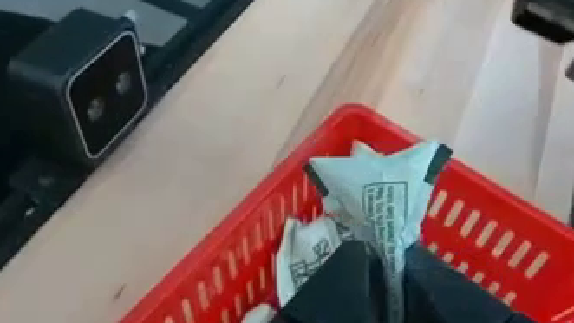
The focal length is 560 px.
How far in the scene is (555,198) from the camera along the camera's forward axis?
0.887ft

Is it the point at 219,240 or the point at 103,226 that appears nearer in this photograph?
the point at 219,240

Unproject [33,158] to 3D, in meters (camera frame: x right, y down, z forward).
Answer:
(-0.104, -0.001, 0.246)

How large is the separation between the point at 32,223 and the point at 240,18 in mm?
162

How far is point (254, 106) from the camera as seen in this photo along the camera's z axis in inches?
11.27

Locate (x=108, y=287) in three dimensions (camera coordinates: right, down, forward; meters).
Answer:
(-0.066, 0.047, 0.217)

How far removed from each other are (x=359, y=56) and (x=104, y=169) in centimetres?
15.2

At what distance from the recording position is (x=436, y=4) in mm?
364

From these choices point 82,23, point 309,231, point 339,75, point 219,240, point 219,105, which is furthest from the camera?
point 339,75

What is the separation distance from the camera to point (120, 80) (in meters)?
0.238

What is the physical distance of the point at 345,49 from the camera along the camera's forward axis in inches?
12.75

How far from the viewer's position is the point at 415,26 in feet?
1.136

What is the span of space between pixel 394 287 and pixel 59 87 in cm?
15.8

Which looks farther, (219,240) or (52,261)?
(52,261)

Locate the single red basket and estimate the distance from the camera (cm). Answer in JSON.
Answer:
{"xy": [517, 261], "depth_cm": 20.2}

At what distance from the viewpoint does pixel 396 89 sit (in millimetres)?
307

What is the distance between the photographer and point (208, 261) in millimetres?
169

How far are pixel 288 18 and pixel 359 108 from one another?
139mm
